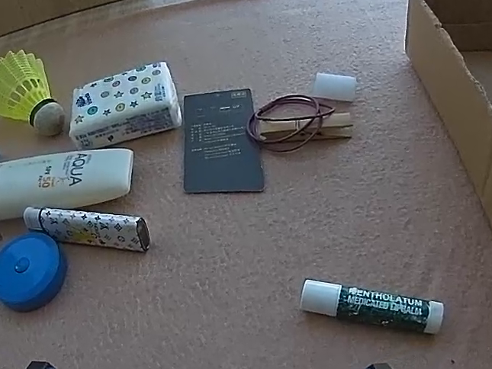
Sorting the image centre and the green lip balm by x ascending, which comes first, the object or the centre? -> The centre
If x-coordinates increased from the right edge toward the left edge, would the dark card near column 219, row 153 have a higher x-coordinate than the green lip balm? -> Yes
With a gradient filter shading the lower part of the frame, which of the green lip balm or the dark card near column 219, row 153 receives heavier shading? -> The green lip balm
